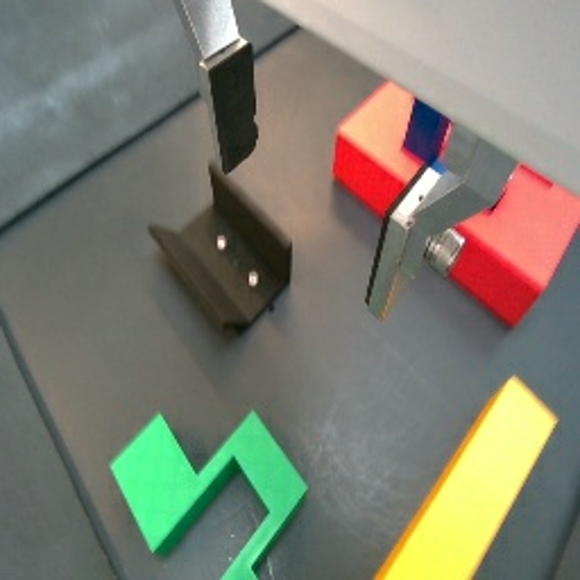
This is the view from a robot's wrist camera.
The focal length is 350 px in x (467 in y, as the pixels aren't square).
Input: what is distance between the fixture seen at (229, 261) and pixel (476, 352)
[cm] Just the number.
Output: 25.1
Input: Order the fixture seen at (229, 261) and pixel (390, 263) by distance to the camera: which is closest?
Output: pixel (390, 263)
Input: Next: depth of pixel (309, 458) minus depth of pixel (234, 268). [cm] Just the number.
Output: -7.6
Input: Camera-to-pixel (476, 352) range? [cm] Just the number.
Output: 33.2
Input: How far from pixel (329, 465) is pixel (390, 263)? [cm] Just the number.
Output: 20.4
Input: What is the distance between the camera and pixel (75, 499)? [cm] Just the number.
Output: 26.9
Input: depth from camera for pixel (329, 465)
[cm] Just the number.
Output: 28.9
